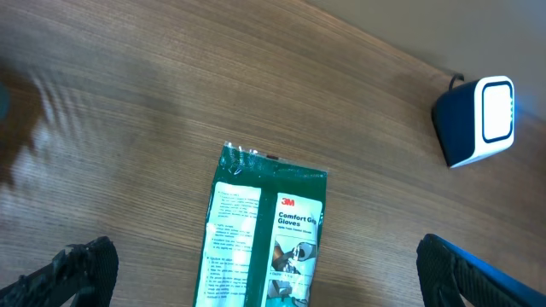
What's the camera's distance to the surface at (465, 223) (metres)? The surface at (465, 223) sits about 0.424m away.
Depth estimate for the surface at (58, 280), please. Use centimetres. Roughly 6.8cm from the viewpoint.
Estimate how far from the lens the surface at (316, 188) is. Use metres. Close to 0.348m.
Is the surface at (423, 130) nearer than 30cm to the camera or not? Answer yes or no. No.
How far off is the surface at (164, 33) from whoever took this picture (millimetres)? 339mm.
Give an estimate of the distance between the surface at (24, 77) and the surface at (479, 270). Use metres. Somewhere around 0.384m.
